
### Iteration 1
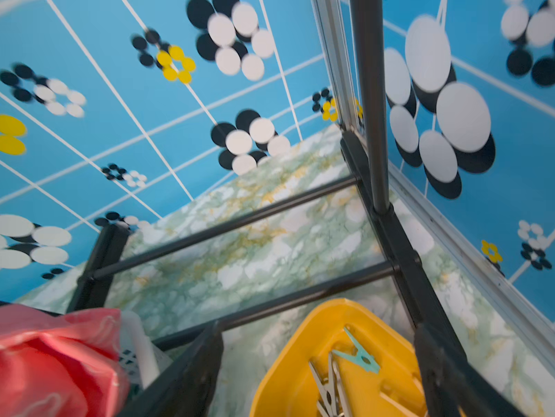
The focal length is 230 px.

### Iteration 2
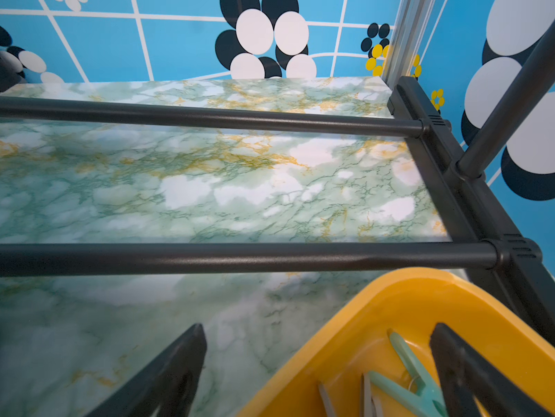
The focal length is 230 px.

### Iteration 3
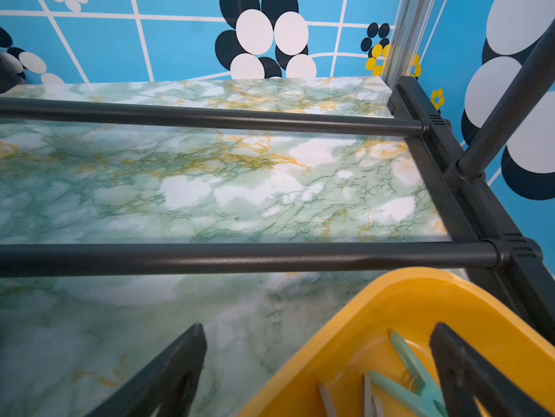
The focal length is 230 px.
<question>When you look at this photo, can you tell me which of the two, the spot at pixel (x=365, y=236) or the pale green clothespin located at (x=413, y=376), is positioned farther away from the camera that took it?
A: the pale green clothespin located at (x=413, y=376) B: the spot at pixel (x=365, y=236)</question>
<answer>B</answer>
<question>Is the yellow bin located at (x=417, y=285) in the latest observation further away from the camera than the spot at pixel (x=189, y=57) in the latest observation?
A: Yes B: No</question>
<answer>B</answer>
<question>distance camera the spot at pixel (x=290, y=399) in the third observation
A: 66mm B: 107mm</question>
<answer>B</answer>
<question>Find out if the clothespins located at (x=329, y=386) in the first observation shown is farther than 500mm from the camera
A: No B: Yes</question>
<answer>A</answer>
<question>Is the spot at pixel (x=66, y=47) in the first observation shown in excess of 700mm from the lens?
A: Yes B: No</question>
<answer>B</answer>
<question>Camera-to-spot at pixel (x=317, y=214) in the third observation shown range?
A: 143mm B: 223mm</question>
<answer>B</answer>
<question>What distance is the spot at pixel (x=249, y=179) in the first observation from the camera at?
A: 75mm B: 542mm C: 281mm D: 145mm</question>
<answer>B</answer>
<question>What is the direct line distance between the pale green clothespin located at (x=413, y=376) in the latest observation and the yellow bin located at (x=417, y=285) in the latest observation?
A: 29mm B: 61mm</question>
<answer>B</answer>
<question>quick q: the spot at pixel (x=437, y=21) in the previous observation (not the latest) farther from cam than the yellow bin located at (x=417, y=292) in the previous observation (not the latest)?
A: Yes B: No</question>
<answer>A</answer>
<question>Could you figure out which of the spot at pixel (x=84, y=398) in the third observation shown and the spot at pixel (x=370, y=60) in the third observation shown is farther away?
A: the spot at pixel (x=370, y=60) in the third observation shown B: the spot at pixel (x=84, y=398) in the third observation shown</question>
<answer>A</answer>
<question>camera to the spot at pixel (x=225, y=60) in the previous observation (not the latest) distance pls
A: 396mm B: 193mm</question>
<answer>A</answer>
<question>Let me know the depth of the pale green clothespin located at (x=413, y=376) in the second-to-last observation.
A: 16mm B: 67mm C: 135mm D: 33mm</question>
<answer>C</answer>
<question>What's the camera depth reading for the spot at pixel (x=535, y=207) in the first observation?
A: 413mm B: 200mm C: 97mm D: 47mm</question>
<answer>B</answer>
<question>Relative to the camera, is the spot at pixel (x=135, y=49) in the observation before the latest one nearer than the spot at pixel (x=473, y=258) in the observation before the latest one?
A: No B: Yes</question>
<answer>A</answer>
